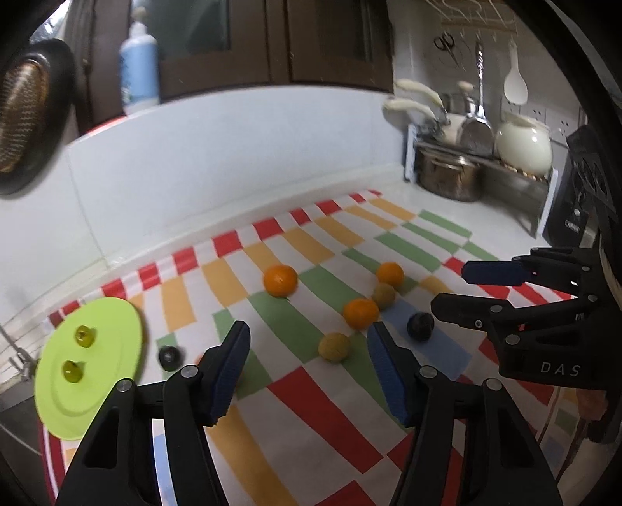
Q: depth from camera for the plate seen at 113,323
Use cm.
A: Around 23.3 cm
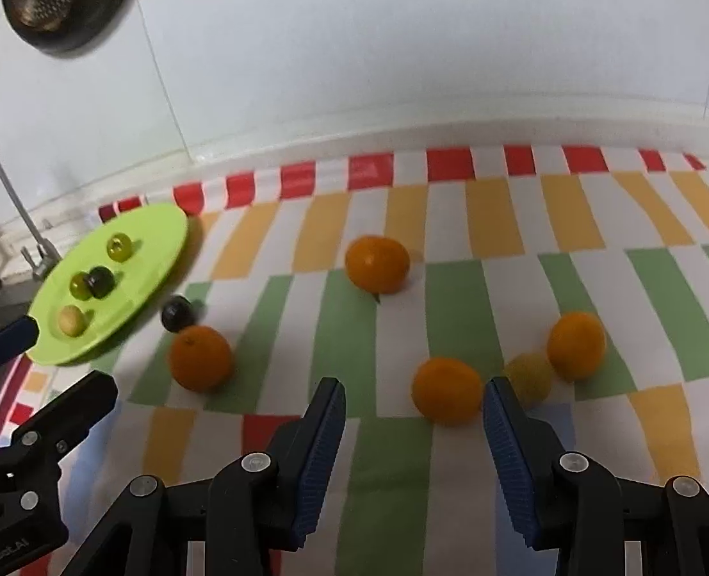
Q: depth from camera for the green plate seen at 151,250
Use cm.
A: Around 36.2 cm
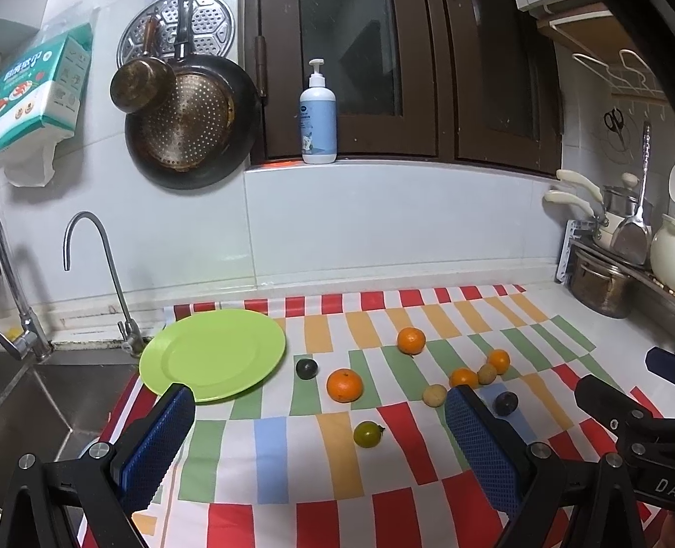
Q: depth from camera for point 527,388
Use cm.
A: Around 33.0 cm
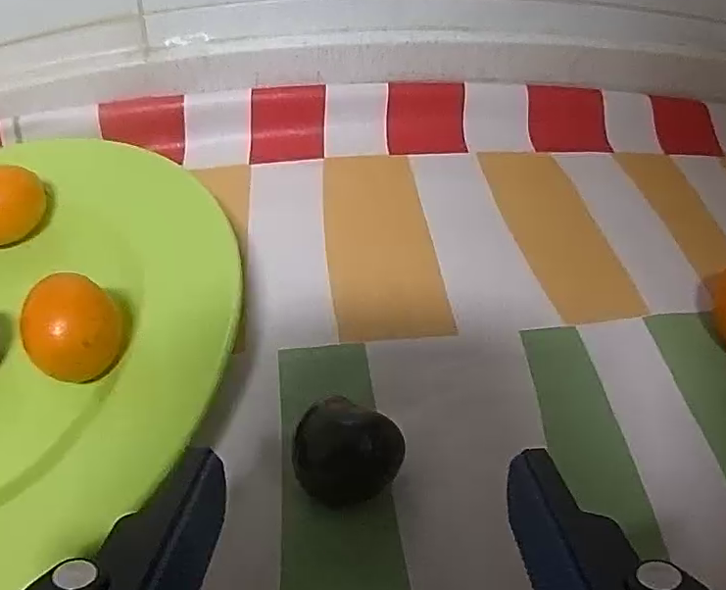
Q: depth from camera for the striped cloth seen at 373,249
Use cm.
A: Around 22.3 cm
